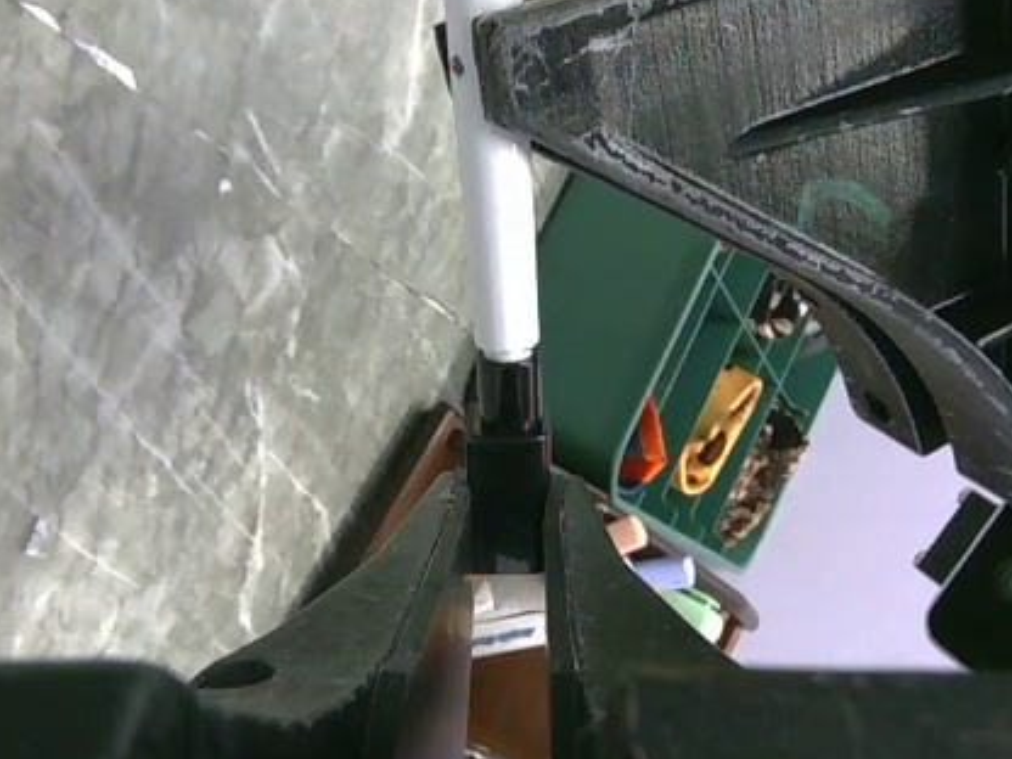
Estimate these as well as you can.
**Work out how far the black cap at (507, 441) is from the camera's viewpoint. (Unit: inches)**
around 5.3 in

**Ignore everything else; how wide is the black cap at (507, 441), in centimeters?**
around 1.2 cm

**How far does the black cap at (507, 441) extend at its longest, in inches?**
around 1.2 in

